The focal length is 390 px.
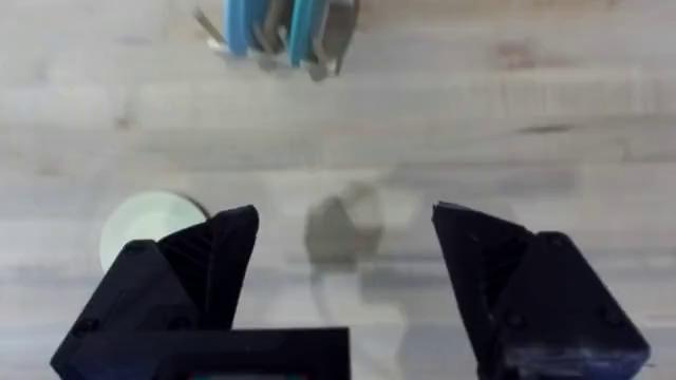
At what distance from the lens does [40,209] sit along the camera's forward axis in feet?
1.279

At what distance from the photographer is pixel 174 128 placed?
0.383 metres

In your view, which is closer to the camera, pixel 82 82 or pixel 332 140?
pixel 332 140

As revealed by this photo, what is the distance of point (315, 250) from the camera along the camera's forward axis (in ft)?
1.200

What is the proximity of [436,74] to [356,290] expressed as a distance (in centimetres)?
21.7

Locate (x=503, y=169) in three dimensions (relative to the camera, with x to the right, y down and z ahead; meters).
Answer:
(0.147, -0.014, 0.354)

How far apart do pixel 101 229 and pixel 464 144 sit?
0.363 m

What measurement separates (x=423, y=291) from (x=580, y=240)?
5.83 inches

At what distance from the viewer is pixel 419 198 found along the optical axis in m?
0.360

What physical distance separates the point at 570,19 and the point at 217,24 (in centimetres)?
33.8

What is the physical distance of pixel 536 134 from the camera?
0.353m

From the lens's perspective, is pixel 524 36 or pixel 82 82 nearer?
pixel 524 36

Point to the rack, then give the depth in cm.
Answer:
[277,26], 36.8 cm

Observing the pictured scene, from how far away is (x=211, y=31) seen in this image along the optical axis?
0.376 metres

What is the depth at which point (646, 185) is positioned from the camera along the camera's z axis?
0.343m

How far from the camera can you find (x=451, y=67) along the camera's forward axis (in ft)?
1.192

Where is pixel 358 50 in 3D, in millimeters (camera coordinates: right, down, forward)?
(15, -130, 372)

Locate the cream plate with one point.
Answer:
(153, 232)
